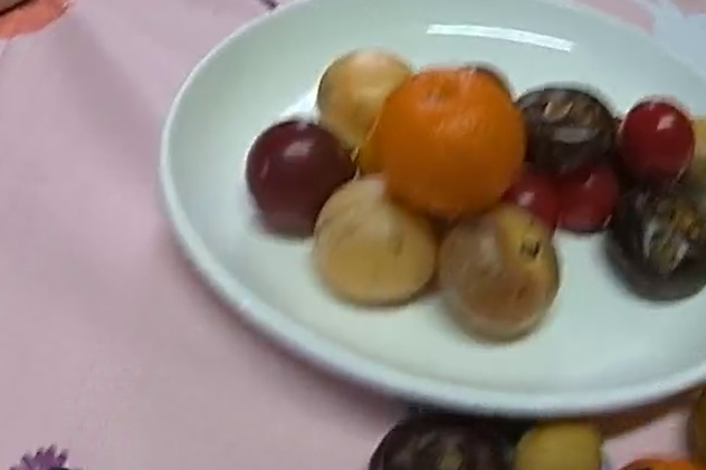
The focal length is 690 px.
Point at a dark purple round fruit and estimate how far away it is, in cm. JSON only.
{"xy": [301, 165], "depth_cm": 23.2}
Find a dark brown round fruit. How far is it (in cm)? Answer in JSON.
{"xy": [568, 120], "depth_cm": 23.2}
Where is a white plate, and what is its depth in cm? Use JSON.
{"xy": [604, 346], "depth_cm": 22.2}
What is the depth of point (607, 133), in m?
0.233
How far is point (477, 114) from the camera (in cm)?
19.6
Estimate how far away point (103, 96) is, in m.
0.322
